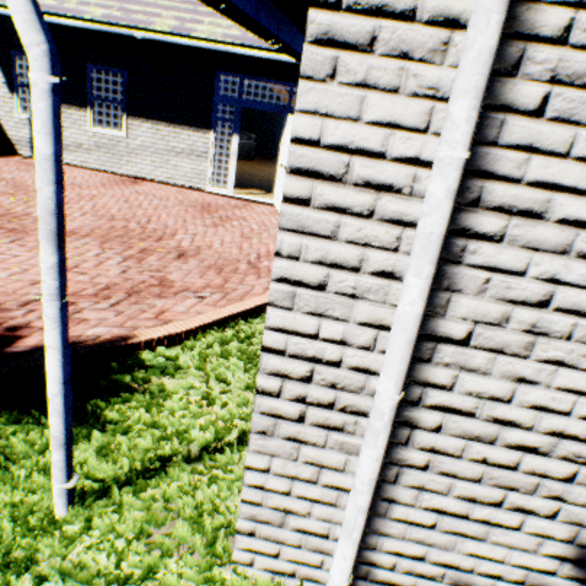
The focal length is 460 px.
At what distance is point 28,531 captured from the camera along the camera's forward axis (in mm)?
2764

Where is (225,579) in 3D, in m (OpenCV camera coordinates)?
(-0.37, 1.56, 2.58)

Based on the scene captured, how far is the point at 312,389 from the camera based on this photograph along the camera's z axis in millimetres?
2191

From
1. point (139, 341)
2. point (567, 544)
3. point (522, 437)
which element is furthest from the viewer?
point (139, 341)

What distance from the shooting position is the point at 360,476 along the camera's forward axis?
2.18 metres

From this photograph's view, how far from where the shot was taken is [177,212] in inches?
393

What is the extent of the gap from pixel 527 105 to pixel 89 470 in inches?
126

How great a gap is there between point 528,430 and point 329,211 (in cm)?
134

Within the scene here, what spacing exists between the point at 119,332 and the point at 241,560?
9.44 ft

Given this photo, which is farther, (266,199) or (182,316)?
(266,199)

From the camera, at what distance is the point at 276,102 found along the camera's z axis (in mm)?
20586

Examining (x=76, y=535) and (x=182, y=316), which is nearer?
(x=76, y=535)

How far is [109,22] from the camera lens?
9.98 m

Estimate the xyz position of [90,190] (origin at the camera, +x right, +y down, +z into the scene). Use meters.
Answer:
(-4.49, -2.29, 10.44)

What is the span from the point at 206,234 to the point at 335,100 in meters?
7.34

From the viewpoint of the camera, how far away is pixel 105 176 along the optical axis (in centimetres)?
1222

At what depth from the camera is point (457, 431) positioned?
214cm

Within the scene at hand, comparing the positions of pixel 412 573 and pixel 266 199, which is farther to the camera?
pixel 266 199

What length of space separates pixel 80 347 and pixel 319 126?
11.6 ft

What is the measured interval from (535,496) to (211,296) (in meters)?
4.63

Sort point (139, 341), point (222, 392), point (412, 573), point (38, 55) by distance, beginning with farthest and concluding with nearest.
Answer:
point (139, 341), point (222, 392), point (412, 573), point (38, 55)

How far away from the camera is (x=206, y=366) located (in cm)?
465

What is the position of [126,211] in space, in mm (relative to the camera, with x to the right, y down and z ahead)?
(-3321, -1657, 9393)
